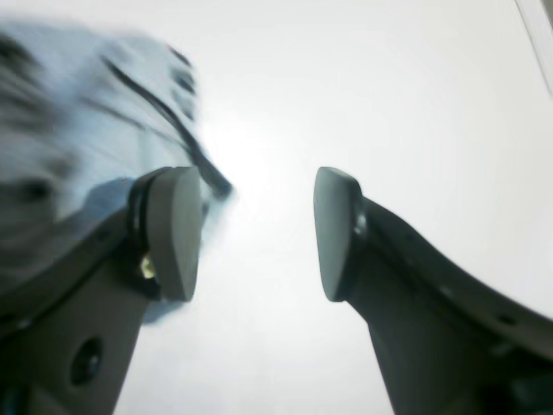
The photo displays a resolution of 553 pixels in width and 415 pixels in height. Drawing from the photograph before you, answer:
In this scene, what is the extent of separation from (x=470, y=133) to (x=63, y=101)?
412 millimetres

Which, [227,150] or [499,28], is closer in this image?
[227,150]

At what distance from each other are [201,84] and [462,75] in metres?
0.30

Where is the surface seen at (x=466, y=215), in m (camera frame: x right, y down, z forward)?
(0.236, 0.010, 0.392)

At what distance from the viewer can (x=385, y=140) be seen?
1.083 feet

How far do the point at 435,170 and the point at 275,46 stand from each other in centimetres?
22.7

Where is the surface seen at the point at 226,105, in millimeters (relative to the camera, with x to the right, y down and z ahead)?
(-41, -83, 258)

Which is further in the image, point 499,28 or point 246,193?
point 499,28

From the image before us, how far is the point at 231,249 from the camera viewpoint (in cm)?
27.3

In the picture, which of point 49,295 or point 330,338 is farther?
point 330,338

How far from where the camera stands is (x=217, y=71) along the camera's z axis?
0.826 feet

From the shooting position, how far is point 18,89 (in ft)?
0.56

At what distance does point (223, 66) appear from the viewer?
0.830 ft

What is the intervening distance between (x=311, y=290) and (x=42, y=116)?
0.829 ft

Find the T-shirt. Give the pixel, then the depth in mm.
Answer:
(21, 115), 173 mm

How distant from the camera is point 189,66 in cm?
24.0

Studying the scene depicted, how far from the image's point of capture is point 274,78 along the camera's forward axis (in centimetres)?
27.2

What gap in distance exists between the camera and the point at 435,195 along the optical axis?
367 millimetres
